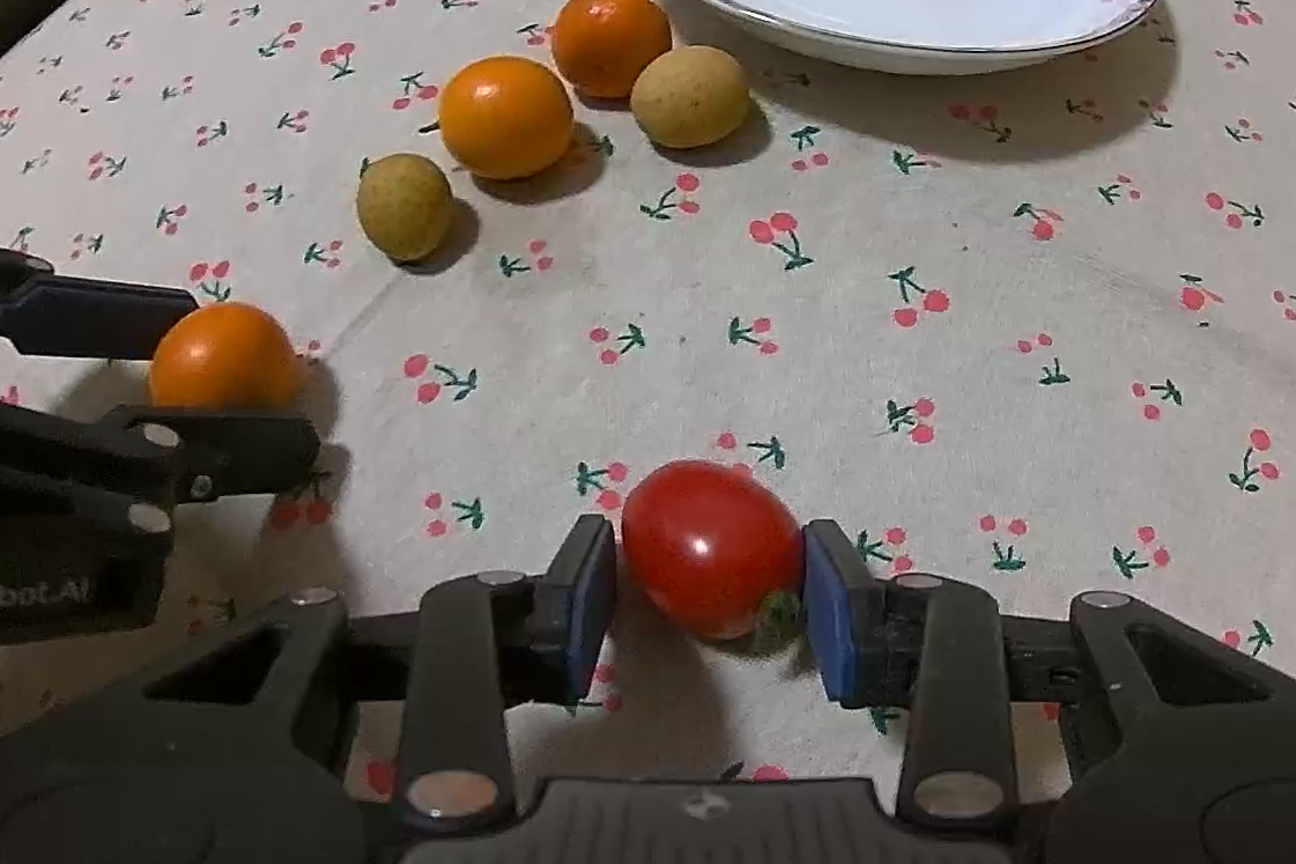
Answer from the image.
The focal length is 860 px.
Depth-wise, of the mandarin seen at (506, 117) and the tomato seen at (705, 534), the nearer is the tomato.
